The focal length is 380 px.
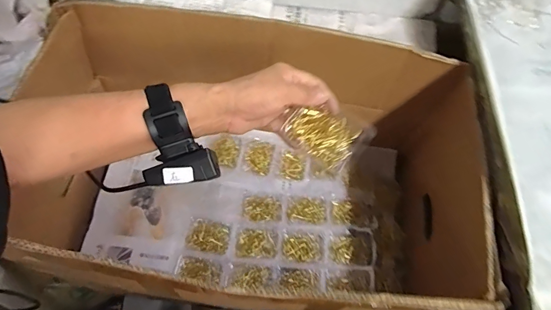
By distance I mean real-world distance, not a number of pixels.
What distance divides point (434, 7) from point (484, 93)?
0.228m

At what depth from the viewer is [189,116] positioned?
0.362 meters

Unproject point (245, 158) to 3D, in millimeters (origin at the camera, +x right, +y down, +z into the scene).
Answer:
(-58, 8, 756)

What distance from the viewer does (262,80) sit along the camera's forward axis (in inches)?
14.92

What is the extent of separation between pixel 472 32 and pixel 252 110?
35.1 centimetres

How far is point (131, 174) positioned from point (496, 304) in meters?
0.617

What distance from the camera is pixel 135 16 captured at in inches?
21.09

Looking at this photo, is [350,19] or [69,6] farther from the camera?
[350,19]

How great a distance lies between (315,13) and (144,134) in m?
0.411

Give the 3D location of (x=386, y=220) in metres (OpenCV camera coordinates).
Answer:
(0.213, 0.127, 0.716)

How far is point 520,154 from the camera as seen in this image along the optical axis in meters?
0.429

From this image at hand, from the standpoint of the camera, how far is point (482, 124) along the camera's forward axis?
473mm

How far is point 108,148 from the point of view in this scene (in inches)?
13.51

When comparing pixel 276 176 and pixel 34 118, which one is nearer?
pixel 34 118

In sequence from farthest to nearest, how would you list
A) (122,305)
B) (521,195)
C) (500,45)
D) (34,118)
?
(122,305), (500,45), (521,195), (34,118)

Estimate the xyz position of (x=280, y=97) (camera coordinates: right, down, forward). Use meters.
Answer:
(0.005, -0.057, 0.381)

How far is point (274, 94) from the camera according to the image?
377mm

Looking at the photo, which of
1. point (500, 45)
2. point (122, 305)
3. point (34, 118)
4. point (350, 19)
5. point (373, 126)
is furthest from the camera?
point (122, 305)

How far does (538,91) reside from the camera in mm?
471

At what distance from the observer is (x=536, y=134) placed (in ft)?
1.444

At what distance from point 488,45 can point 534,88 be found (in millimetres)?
83

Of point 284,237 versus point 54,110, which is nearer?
point 54,110

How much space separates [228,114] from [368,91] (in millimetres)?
306
